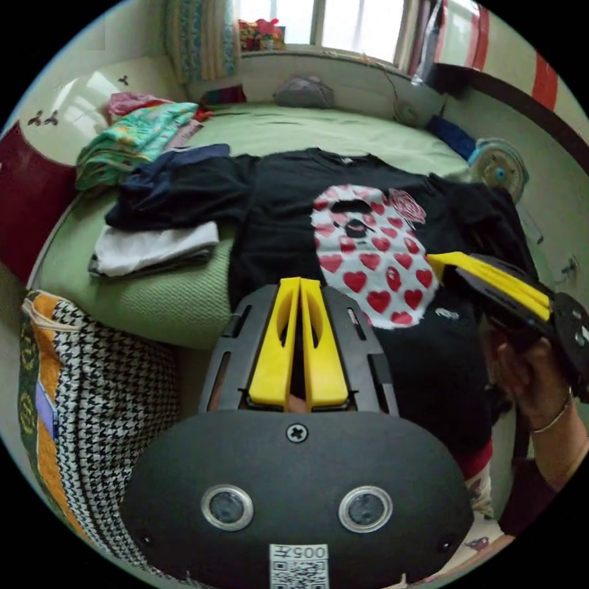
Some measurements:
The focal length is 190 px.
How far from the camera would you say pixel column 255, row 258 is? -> 28.4 cm, roughly.
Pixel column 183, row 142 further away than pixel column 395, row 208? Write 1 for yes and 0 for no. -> 1
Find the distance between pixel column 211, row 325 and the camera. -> 26.7 cm.
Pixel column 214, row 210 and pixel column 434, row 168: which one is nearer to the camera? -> Pixel column 214, row 210, I think.
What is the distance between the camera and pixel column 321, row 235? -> Looks like 30.6 cm.
